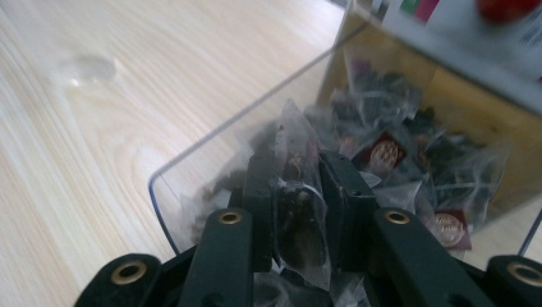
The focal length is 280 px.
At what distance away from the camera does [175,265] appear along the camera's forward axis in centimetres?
6.4

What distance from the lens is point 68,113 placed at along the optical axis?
20.6 centimetres

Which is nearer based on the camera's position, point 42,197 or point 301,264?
point 301,264

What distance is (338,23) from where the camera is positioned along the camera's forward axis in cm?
35.8

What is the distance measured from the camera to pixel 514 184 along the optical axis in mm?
145

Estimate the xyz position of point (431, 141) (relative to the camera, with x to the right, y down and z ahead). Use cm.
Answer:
(9.2, -0.7, 15.8)

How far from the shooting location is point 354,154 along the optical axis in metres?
0.136

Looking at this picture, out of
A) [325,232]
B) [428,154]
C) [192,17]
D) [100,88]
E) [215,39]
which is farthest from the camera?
[192,17]

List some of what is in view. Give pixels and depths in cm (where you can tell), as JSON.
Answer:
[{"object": "clear dispenser bin", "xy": [192, 173]}, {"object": "tea bag", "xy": [294, 211], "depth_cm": 8.0}]

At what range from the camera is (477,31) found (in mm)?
101

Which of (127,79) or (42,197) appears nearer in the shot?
(42,197)

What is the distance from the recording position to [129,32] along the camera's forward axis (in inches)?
11.02

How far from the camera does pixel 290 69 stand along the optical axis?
28.1cm

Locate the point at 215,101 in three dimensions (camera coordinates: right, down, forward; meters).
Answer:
(-0.047, -0.044, 0.236)

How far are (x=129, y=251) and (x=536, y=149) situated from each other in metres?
0.216

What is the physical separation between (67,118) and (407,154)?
0.754 ft

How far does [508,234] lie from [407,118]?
0.397 feet

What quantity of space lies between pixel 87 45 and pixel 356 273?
0.295 m
